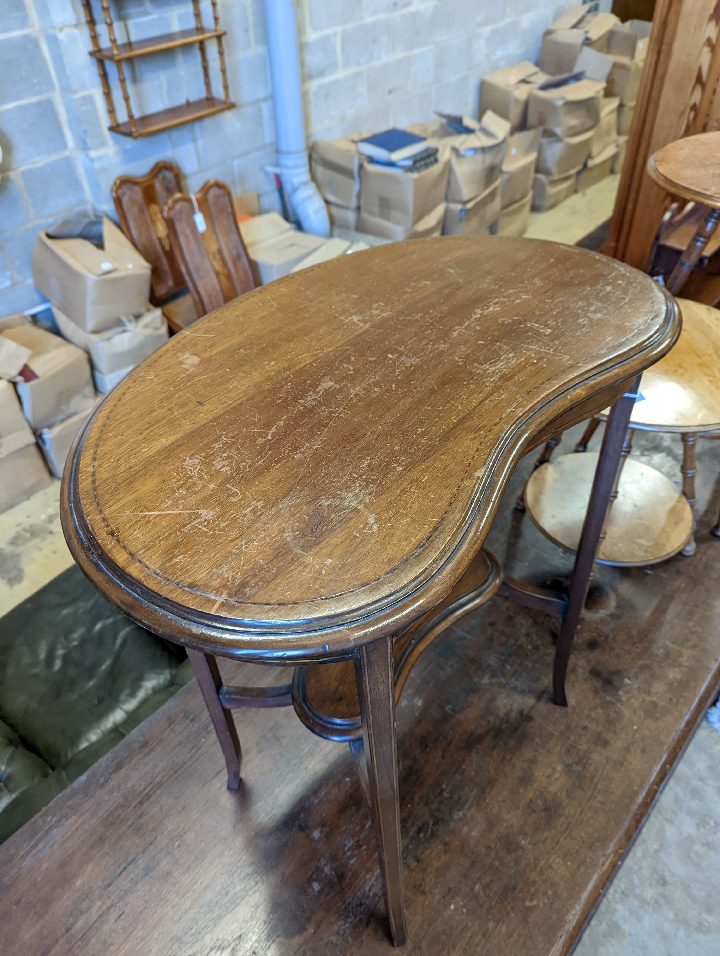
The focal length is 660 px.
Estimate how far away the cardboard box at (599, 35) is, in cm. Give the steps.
Edges: (611, 13), (595, 49)
Real size ≈ 26.5 cm
Size in the image = sqrt((611 - 595)^2 + (49 - 13)^2) = 39 px
Distance = focal length * real size / size in the image = 660 * 26.5 / 39 = 448.5 cm
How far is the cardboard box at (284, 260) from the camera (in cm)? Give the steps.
Edges: (254, 269), (325, 239)
Real size ≈ 34.5 cm
Size in the image = sqrt((325 - 254)^2 + (269 - 239)^2) = 77 px
Distance = focal length * real size / size in the image = 660 * 34.5 / 77 = 295.7 cm
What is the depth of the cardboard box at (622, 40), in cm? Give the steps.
Edges: (622, 25), (616, 55)
Real size ≈ 21.0 cm
Size in the image = sqrt((622 - 616)^2 + (55 - 25)^2) = 31 px
Distance = focal length * real size / size in the image = 660 * 21.0 / 31 = 447.1 cm
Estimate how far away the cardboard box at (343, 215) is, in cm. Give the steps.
Edges: (329, 215), (357, 215)
Real size ≈ 14.4 cm
Size in the image = 357 - 329 = 28 px
Distance = focal length * real size / size in the image = 660 * 14.4 / 28 = 339.4 cm
